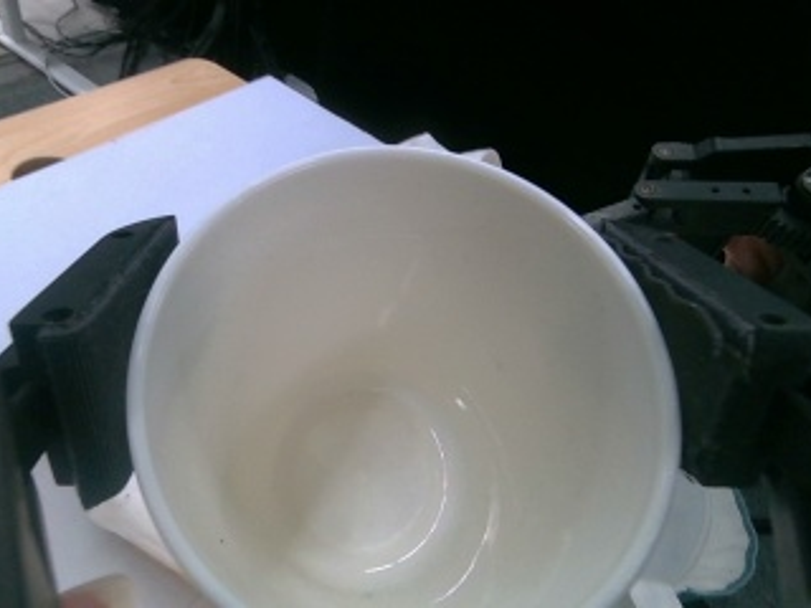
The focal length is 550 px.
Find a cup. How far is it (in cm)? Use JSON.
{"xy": [406, 391], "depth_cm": 12.3}
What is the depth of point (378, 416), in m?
0.122
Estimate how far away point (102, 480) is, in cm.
8.1
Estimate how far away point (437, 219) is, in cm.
10.3
